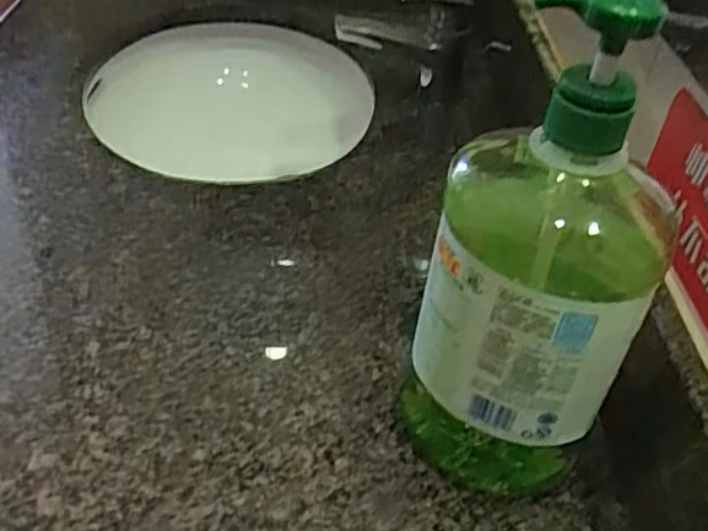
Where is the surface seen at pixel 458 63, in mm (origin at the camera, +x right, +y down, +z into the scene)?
(114, -222, 806)

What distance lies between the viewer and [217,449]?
0.444 meters

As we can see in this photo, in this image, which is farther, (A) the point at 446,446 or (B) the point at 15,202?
(B) the point at 15,202

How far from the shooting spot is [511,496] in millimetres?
434

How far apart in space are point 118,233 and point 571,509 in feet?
1.273

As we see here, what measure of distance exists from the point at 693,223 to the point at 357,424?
233 mm

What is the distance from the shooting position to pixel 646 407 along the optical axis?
0.429 meters

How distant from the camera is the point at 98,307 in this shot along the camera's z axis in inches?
20.68

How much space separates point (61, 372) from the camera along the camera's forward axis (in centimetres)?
47.5

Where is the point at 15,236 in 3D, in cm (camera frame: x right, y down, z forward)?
(-26.4, -2.3, 57.3)

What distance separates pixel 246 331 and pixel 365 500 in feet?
0.505

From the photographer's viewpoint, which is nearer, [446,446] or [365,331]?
[446,446]

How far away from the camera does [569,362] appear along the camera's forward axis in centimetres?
35.9

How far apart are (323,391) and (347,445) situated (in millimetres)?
45

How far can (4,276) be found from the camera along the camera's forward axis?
0.532 m

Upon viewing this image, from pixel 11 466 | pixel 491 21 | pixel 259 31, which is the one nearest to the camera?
pixel 11 466

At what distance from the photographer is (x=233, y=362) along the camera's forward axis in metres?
0.496

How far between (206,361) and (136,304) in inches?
3.11

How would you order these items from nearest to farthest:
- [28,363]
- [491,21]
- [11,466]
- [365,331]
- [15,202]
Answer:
[11,466] → [28,363] → [365,331] → [15,202] → [491,21]

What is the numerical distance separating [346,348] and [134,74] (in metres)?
0.517

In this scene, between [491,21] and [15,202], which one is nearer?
[15,202]

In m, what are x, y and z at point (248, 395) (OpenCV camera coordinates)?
(-0.068, 0.084, 0.476)

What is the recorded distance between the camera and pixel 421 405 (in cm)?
48.0
